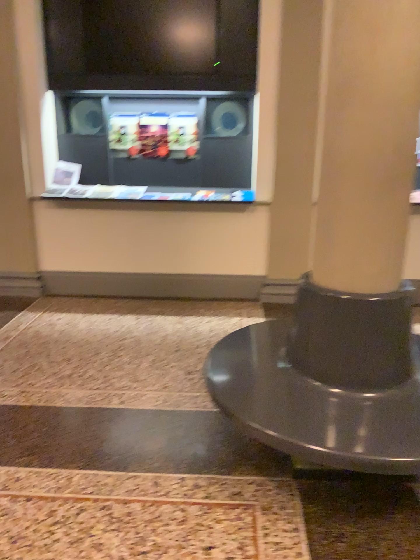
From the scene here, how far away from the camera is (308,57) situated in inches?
158

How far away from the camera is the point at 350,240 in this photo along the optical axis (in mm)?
1937

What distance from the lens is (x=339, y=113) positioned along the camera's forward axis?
1828mm

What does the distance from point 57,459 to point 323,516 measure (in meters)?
1.24

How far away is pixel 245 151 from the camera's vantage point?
15.3 ft

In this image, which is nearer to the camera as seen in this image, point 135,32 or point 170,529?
point 170,529

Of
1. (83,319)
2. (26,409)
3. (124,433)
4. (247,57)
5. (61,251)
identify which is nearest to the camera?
(124,433)

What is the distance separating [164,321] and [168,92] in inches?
85.8

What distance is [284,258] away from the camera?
449cm

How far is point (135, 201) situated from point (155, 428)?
259cm

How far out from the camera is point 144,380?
9.75 ft

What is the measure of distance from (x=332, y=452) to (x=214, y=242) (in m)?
3.10

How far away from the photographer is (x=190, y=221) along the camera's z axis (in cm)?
452

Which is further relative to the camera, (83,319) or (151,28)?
(151,28)

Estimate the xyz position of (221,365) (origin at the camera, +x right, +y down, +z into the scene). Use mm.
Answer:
(57, 443, 2252)

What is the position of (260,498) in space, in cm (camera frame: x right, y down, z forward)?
(22, 95, 197)

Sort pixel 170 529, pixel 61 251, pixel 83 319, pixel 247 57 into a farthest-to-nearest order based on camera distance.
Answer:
pixel 61 251
pixel 247 57
pixel 83 319
pixel 170 529

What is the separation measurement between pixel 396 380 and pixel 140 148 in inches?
138

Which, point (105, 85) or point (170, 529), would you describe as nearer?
point (170, 529)

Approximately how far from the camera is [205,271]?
15.2 ft

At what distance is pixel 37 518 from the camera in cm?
187

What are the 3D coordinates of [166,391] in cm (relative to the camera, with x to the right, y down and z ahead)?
(-26, 72, 285)

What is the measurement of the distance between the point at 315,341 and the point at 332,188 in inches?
25.8
